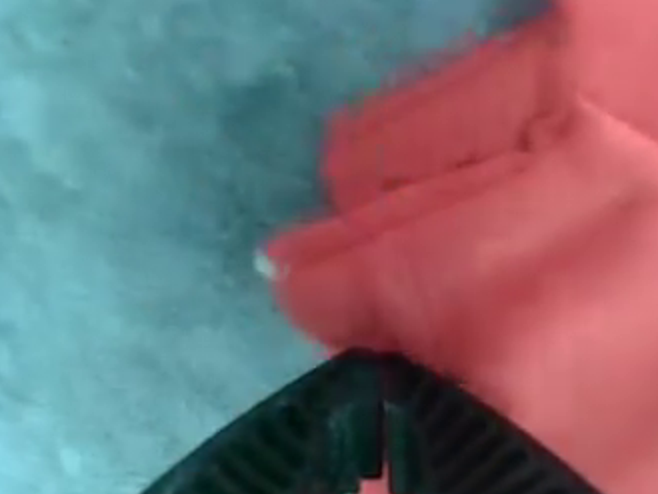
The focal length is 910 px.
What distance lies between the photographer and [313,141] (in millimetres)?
105

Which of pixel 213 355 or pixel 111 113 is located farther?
pixel 213 355

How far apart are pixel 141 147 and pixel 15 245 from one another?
2.8 centimetres

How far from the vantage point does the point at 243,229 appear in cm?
11.7

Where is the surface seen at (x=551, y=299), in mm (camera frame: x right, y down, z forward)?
(28, 6, 111)

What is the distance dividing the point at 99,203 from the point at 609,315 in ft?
0.22

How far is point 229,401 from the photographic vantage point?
0.14 meters

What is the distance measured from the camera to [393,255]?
11.3 cm

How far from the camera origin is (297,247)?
4.58 inches

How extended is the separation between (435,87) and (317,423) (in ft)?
0.14

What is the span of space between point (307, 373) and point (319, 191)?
0.03 metres

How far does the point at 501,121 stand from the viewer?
0.10 meters

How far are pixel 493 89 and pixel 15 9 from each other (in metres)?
0.05

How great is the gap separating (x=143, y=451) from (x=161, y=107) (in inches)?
2.64

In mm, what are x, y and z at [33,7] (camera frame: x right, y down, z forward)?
(-32, -26, 104)

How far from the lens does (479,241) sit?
0.11m

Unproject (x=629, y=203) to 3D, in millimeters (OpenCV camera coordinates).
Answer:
(34, -5, 100)

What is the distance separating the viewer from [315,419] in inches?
4.48

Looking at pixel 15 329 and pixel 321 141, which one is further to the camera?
pixel 15 329

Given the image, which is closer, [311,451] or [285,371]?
[311,451]

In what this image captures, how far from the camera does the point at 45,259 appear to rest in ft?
0.42
